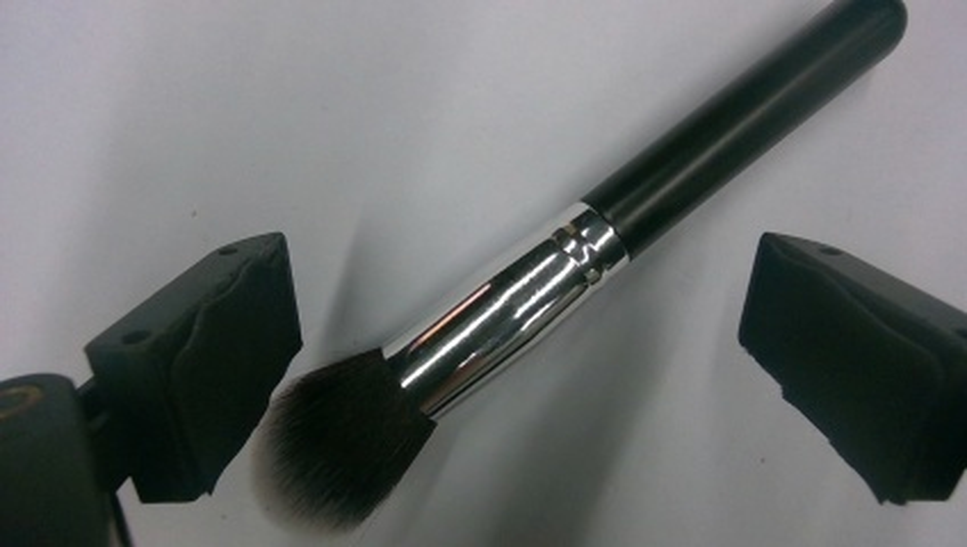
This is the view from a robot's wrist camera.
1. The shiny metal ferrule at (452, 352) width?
My estimate is 16 mm.
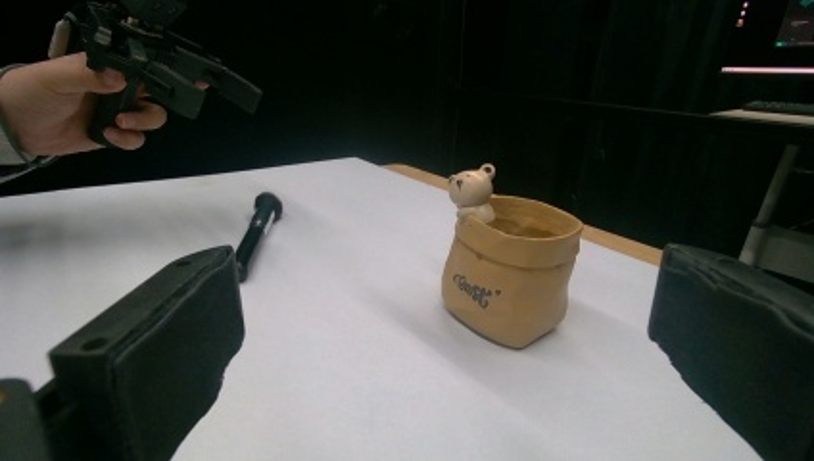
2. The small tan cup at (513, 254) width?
My estimate is 76 mm.
